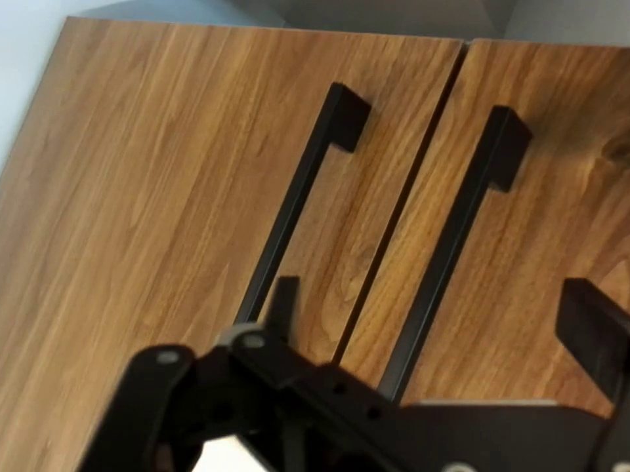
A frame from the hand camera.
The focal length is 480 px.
Of the two, the spot at pixel [219, 330] and the spot at pixel [144, 208], the farther is the spot at pixel [144, 208].
The estimated depth of the spot at pixel [337, 284] from the camera is 29.6 cm.
The distance between the camera and the spot at pixel [169, 214] comes out to 41.9 cm.
The range from the camera to the spot at pixel [40, 311] is 51.9 cm.
The depth of the spot at pixel [567, 82] is 24.0 cm.
The picture puts the spot at pixel [72, 435] at a depth of 43.3 cm.
